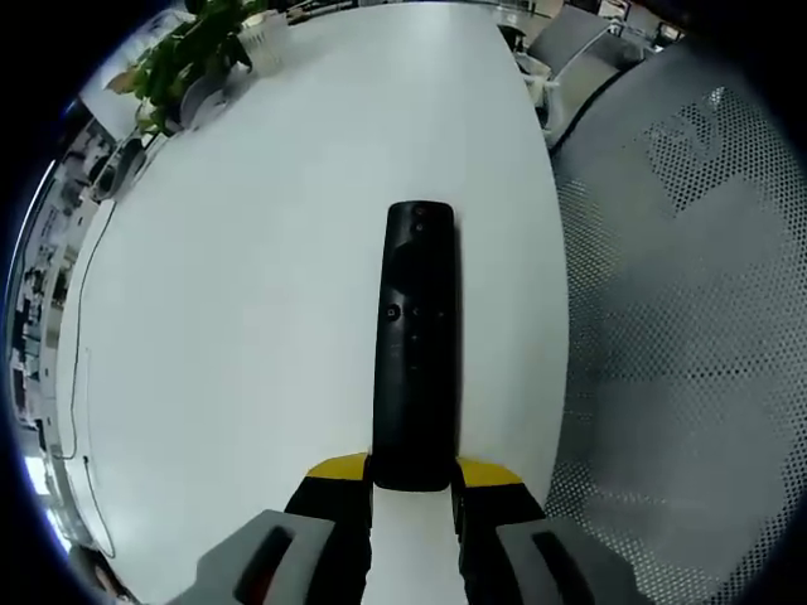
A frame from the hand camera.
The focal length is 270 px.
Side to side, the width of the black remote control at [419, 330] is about 3.5 cm.
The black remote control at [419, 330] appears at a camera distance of 11.4 cm.
